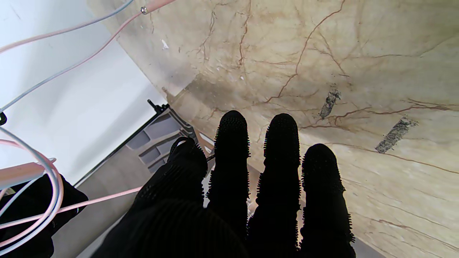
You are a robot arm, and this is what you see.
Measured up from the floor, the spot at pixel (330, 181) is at 8 cm.
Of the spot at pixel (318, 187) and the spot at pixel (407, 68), the spot at pixel (407, 68) is lower.
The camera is 12 cm above the floor.
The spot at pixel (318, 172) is 8 cm above the floor.
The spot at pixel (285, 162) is 8 cm above the floor.
